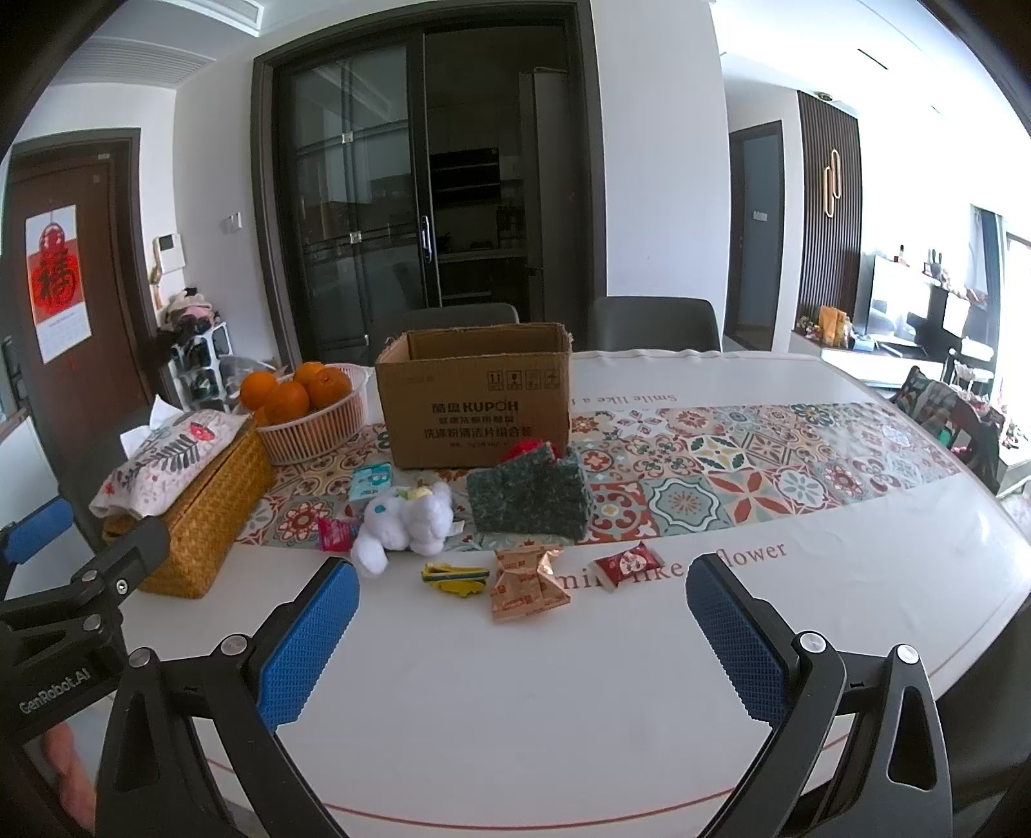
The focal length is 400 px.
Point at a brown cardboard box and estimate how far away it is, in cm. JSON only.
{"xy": [459, 394], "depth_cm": 45.8}
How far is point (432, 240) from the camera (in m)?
1.553
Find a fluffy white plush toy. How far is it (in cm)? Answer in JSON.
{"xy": [403, 519], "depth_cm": 36.2}
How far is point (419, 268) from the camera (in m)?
1.623
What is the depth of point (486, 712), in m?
0.247
